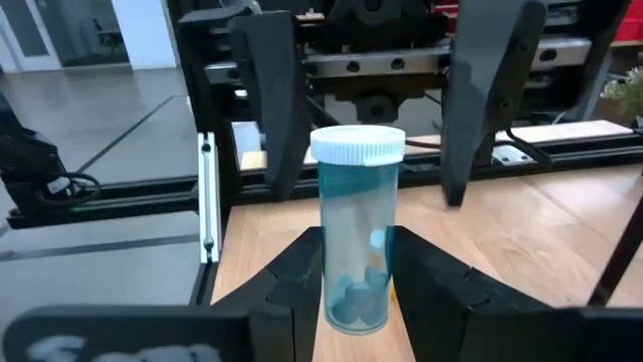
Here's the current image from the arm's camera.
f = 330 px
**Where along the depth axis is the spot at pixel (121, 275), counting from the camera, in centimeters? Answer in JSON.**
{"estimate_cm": 152.7}

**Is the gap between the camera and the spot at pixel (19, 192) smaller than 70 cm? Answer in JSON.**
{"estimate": true}

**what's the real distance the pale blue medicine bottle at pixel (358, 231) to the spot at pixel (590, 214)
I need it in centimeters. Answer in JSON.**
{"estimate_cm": 43.2}

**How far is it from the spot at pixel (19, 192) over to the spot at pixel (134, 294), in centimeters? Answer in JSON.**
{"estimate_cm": 121.9}

